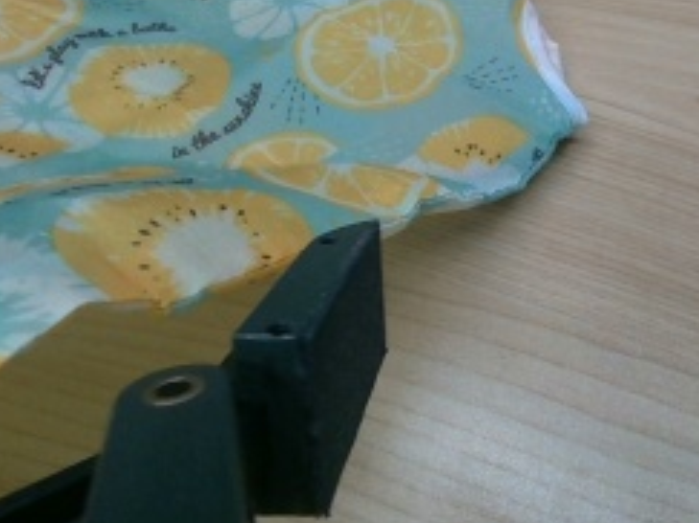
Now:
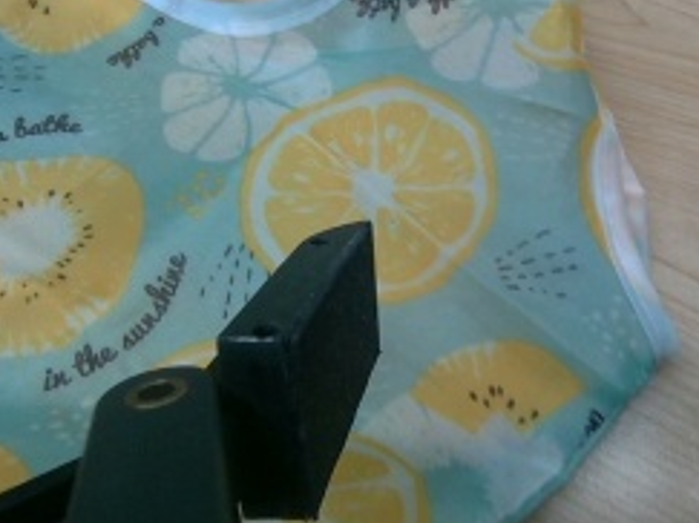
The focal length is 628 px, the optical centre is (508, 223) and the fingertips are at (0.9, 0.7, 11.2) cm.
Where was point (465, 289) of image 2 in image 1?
[447, 92]
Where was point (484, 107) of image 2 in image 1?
out of view
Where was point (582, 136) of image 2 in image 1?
[514, 4]
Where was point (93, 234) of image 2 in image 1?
[194, 79]
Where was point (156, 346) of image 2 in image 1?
[244, 134]
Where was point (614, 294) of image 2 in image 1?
[542, 89]
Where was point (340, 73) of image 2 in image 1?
out of view
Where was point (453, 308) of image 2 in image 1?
[439, 104]
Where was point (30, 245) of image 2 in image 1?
[154, 83]
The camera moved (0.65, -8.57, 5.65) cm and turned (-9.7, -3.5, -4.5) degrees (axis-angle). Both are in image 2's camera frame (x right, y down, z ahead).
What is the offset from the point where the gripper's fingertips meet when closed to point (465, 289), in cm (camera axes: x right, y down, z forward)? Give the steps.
Same point in image 1: (447, 92)
Lens distortion: small
With the camera's turn undone = (447, 92) rotated by (9.7, 3.5, 4.5) degrees = (499, -27)
Disparity in y = -27 - 289 = -316 px
Pixels from centre = -27 - 223 = -250 px
Depth = (focal length * move down - pixels from centre * move ahead) / disparity = (628 * (-8.57) - (-250) * 5.65) / (-316) = (-5381.96 - (-1412.5)) / (-316) = -3969.46 / (-316) = 12.6 cm
Right of the camera = (x - centre x) * depth / focal length = (465 - 508) * 12.6 / 628 = -0.9 cm
Down from the camera = (y - centre y) * depth / focal length = (289 - 223) * 12.6 / 628 = 1.3 cm
From the fingertips = (right, down, depth) - fingertips = (-0.9, 1.3, 12.6) - (0.9, 0.7, 11.2) = (-1.8, 0.6, 1.4) cm
Between the fingers? maybe
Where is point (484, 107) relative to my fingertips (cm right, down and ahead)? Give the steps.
Same point in image 1: out of view, so can't triangulate
Depth ~ 14.2 cm
Right of the camera = (x - centre x) * depth / focal length = (484 - 508) * 14.2 / 628 = -0.5 cm
Down from the camera = (y - centre y) * depth / focal length = (107 - 223) * 14.2 / 628 = -2.6 cm
From the fingertips = (right, down, depth) - fingertips = (-0.5, -2.6, 14.2) - (0.9, 0.7, 11.2) = (-1.4, -3.3, 3.0) cm
Between the fingers? no
